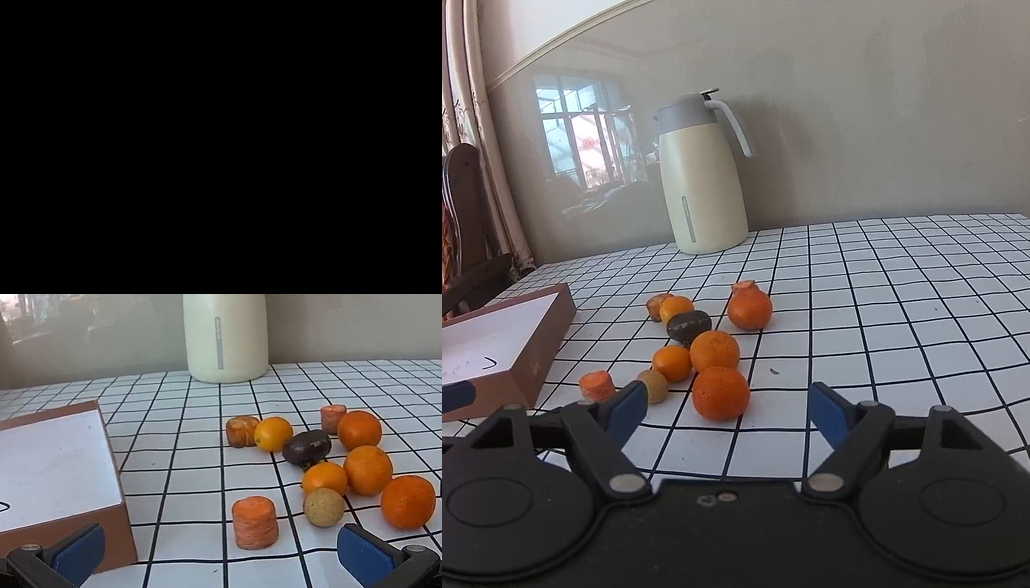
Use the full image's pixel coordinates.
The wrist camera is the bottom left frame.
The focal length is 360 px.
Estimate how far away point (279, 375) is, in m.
0.57
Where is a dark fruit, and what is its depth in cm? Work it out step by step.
Pixel: (306, 448)
Edges: (285, 460), (329, 437)
Size in the image = sqrt((329 - 285)^2 + (460 - 437)^2) = 50 px
Actual size: about 4.2 cm
Depth = focal length * actual size / size in the image = 360 * 4.2 / 50 = 30.2 cm
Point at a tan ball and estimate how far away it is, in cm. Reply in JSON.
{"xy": [324, 507], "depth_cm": 22.4}
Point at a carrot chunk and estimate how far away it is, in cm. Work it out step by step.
Pixel: (254, 522)
Edges: (251, 496), (258, 549)
Size in the image = sqrt((258 - 251)^2 + (549 - 496)^2) = 53 px
Actual size: about 3.4 cm
Depth = focal length * actual size / size in the image = 360 * 3.4 / 53 = 23.1 cm
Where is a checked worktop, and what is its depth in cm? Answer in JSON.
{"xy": [438, 406], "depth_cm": 41.5}
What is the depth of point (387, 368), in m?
0.58
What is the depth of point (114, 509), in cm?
19.2
